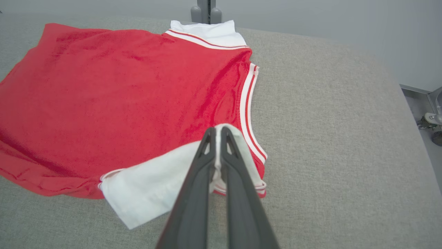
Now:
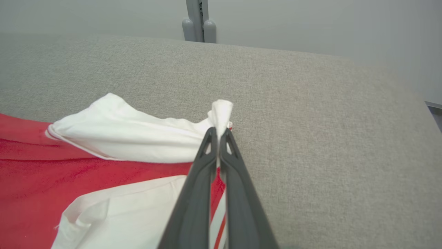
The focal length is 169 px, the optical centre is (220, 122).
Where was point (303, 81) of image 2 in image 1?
[301, 55]
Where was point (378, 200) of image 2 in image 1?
[355, 133]
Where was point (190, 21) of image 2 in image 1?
[198, 8]
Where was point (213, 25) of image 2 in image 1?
[219, 12]
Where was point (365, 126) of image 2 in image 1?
[346, 87]
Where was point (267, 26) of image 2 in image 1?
[269, 15]
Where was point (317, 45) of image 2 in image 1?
[311, 33]
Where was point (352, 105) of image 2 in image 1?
[338, 72]
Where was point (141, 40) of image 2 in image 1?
[168, 21]
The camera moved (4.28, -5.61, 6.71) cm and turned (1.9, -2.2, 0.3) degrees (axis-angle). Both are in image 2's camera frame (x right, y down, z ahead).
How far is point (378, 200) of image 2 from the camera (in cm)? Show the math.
Same point in image 1: (355, 133)
Lens distortion: too large to triangulate
Depth by eye ≈ 16.2 cm
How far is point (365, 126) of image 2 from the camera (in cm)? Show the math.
Same point in image 1: (346, 87)
Lens distortion: small
With the camera's turn undone = (346, 87) rotated by (-1.9, 2.2, -0.3) degrees = (355, 91)
Shift in y = 91 - 126 = -35 px
Pixels from centre = 91 - 122 = -31 px
Depth = (focal length × move down - pixels from centre × move ahead) / shift = (169 × (-5.61) - (-31) × 6.71) / (-35) = (-948.09 - (-208.01)) / (-35) = -740.08 / (-35) = 21.1 cm
